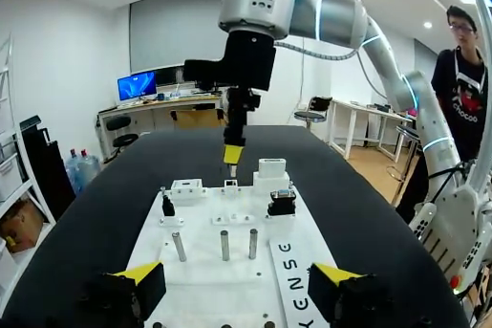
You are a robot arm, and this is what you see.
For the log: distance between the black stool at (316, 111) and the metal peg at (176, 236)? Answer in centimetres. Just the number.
256.1

